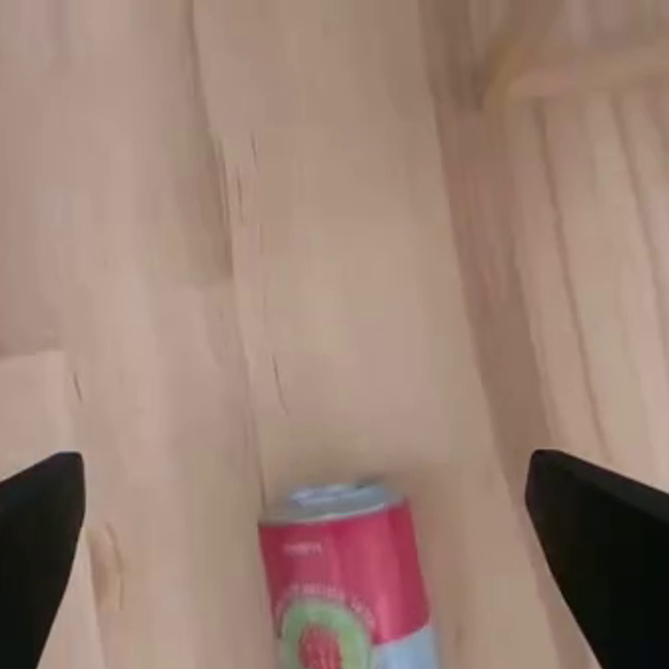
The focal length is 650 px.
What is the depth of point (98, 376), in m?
0.331
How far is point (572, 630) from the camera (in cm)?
30.7
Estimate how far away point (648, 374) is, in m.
0.313
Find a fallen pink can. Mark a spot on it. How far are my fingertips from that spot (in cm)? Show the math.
Where the fingertips would meet: pixel (314, 471), depth ≈ 10.9 cm
Fallen pink can: pixel (348, 612), depth ≈ 25.8 cm
Ahead = object depth − fingertip depth = 25.8 − 10.9 = 14.9 cm
Right of the fingertips ≈ 2.8 cm
Down from the fingertips ≈ 8.2 cm
Straight-line distance = √(ahead² + right² + down²) = √(14.9² + 2.8² + 8.2²) = 17.2 cm
